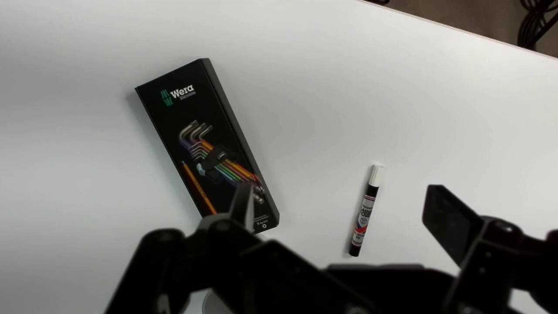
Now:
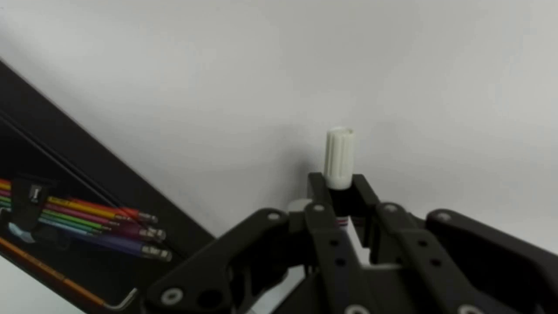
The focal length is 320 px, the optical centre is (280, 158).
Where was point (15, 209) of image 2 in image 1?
[206, 159]
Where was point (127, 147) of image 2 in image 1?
[257, 148]
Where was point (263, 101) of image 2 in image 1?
[324, 151]
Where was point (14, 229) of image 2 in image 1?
[198, 167]
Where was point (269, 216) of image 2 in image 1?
on the gripper
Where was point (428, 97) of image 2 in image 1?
[387, 173]
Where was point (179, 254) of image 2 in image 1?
[266, 202]
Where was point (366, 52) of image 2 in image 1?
[370, 148]
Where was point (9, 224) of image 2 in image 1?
[198, 164]
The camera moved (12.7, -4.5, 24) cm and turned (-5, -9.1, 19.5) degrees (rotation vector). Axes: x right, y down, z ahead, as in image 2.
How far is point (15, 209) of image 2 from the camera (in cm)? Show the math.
Match in image 1: (206, 159)
Lens distortion: small
Corrected for the turn = (206, 159) rotated by (5, 9.1, -19.5) degrees = (257, 147)
Disparity in x = 257 - 15 = 242 px
Pixels from centre = 257 - 280 = -23 px
Depth = (focal length * move right - pixels from centre * move ahead) / disparity = (320 * 12.7 - (-23) * 24) / 242 = (4064 - (-552)) / 242 = 4616 / 242 = 19.1 cm
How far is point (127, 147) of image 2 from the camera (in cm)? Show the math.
Match in image 1: (257, 148)
Lens distortion: small
Corrected for the turn = (257, 148) rotated by (5, 9.1, -19.5) degrees = (300, 120)
Disparity in x = 300 - 127 = 173 px
Pixels from centre = 300 - 280 = 20 px
Depth = (focal length * move right - pixels from centre * move ahead) / disparity = (320 * 12.7 - 20 * 24) / 173 = (4064 - 480) / 173 = 3584 / 173 = 20.7 cm
